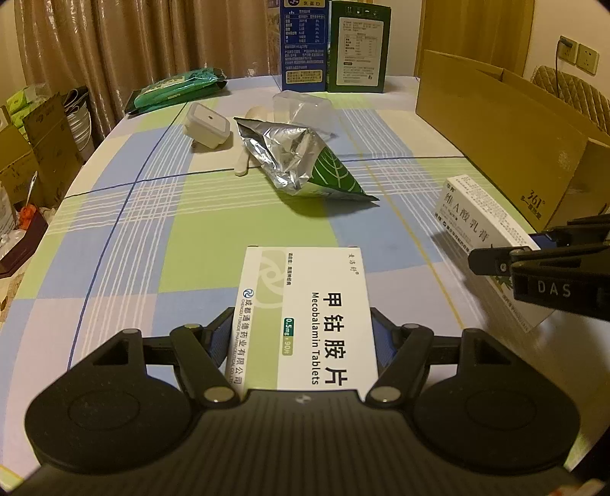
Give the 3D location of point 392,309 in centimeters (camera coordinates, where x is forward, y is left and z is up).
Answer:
(19.0, -6.3, -4.6)

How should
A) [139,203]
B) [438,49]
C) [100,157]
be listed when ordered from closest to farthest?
[139,203] < [100,157] < [438,49]

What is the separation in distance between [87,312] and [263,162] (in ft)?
0.749

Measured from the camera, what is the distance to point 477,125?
1.025 feet

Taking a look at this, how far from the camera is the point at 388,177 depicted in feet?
1.019

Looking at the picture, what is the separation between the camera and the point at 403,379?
0.216ft

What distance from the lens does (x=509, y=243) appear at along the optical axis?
0.149 m

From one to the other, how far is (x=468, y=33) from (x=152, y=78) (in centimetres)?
142.9

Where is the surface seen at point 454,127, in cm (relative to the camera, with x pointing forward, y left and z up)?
(36.4, -23.1, 17.7)

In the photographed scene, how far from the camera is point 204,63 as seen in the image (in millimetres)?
1166

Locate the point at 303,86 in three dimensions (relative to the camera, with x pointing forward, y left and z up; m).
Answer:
(0.516, -0.001, 0.318)

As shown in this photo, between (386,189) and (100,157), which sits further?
(100,157)

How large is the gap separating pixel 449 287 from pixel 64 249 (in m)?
0.375

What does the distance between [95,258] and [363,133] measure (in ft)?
1.237

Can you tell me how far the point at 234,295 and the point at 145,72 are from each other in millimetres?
1541

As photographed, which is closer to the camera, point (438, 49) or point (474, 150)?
point (474, 150)

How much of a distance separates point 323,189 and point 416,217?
0.097 metres

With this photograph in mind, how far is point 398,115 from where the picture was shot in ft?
1.488

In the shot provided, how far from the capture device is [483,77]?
10.49 inches

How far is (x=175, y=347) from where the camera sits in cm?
8.1

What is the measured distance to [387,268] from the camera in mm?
216

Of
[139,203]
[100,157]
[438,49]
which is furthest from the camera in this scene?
[438,49]

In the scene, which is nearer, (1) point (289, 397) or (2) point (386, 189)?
(1) point (289, 397)
